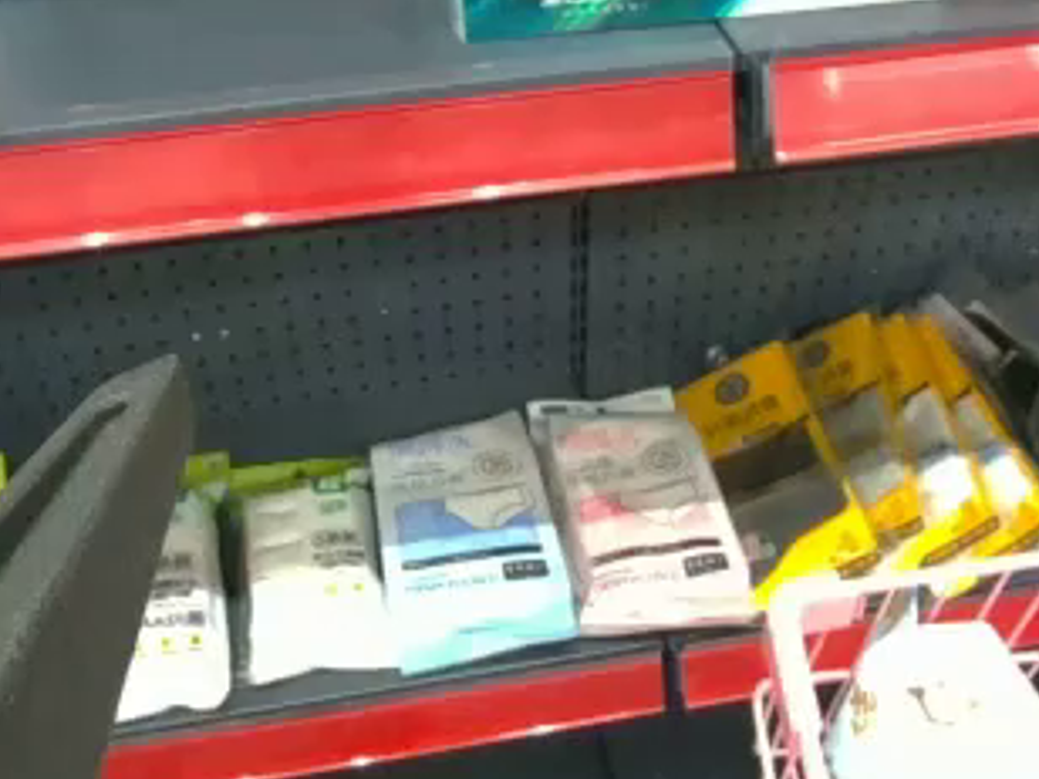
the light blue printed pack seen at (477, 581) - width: 114 mm
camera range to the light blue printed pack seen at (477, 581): 714 mm
